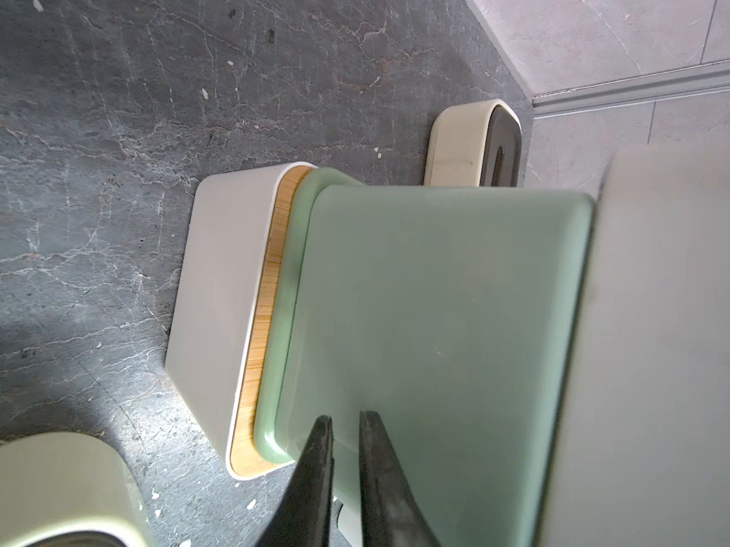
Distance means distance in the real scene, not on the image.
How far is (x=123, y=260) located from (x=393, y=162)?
9.79 inches

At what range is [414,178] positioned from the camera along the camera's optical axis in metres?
0.354

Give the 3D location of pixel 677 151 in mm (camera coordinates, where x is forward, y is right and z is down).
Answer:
(64, 62, -23)

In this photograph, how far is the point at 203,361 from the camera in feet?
0.476

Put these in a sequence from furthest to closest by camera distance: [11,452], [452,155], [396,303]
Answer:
[452,155] → [11,452] → [396,303]

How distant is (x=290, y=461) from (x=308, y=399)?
45 mm

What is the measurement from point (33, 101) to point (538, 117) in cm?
80.7

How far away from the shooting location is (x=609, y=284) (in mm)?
65

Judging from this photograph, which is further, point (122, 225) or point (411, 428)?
point (122, 225)

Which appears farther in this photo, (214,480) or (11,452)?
(214,480)

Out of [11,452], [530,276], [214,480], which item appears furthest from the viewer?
[214,480]

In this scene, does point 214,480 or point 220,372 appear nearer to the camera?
point 220,372

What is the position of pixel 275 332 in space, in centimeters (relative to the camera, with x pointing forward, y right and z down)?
(12.2, -3.6, 2.2)

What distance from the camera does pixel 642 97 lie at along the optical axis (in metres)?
0.580

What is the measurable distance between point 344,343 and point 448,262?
44 mm

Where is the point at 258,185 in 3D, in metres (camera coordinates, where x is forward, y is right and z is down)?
(0.127, -0.045, -0.035)

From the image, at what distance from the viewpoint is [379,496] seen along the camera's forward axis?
0.070 m

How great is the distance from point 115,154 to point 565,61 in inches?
26.70

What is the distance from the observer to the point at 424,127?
352 millimetres

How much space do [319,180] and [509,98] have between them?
21.19 inches

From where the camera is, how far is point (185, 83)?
16.9 centimetres

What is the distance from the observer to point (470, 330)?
0.261 ft

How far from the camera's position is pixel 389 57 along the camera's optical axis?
0.292 metres
